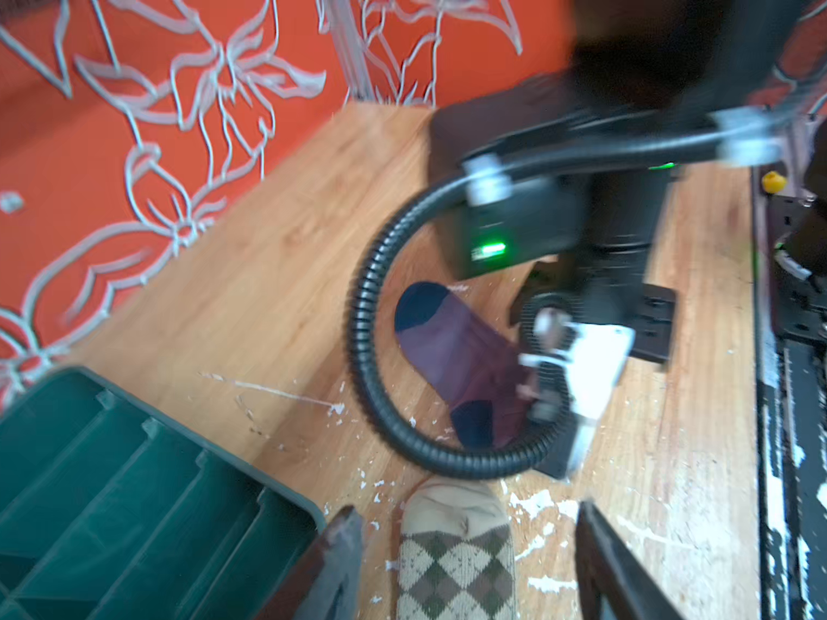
Q: Which is nearer the gripper: the purple sock at [462, 356], or the argyle sock at [455, 609]?
A: the argyle sock
